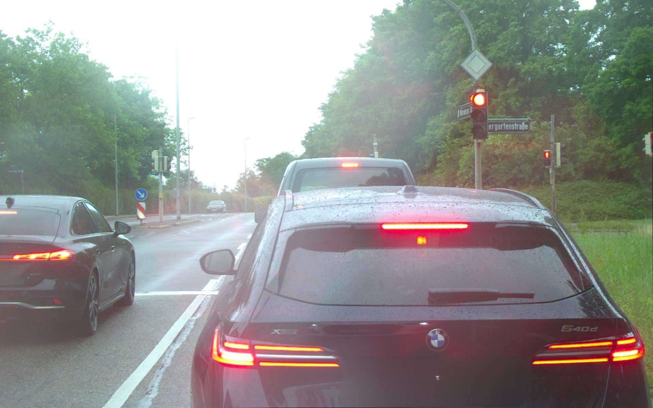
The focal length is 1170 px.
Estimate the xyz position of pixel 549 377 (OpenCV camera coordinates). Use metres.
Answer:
(0.80, 0.63, 4.13)

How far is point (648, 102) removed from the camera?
4802 cm

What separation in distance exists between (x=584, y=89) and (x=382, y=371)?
55.3 metres

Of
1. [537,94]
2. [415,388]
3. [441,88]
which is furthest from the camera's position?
[441,88]

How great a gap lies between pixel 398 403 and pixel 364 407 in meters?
0.13

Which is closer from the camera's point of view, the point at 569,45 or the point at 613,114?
the point at 613,114

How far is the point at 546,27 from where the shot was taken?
5872cm

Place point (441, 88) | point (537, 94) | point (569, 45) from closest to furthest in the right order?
point (569, 45) → point (537, 94) → point (441, 88)

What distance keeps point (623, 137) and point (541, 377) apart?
4852 centimetres

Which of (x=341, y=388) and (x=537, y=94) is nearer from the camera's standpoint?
(x=341, y=388)

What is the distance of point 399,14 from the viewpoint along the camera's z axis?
66637 millimetres

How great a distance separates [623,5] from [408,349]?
166ft

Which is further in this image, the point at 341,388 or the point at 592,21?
the point at 592,21

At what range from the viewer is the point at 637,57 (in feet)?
160

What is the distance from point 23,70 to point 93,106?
28.3ft

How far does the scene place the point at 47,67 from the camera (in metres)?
79.5

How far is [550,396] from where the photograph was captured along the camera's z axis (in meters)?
4.17

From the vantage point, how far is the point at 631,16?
1991 inches

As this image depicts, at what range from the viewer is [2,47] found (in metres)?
70.8

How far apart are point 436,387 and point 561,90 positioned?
5980 centimetres

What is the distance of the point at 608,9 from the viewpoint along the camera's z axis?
51.9 m

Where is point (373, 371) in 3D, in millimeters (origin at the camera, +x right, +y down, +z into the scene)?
(178, 612, 4191)

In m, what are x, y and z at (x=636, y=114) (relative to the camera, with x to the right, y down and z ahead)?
(12.88, -3.51, 48.10)
